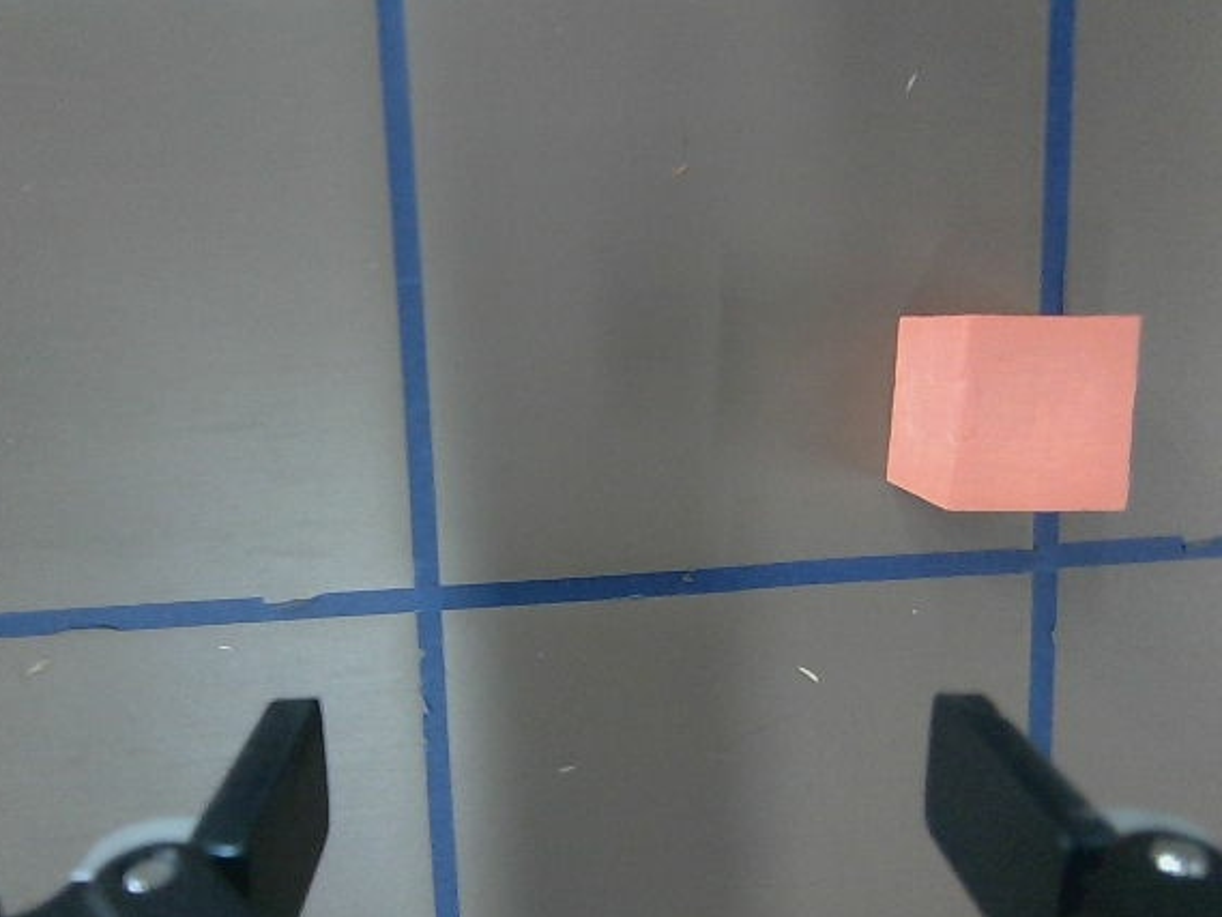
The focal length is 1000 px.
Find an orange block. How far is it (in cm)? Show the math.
Pixel: (1014, 406)
Edges: (892, 413), (1132, 413)
Size in the image = 1132 − 892 = 240 px
Actual size ≈ 7.7 cm
Depth = focal length × actual size / size in the image = 1000 × 7.7 / 240 = 32.1 cm
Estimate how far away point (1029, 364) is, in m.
0.310
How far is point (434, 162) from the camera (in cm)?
35.8
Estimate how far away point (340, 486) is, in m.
0.370
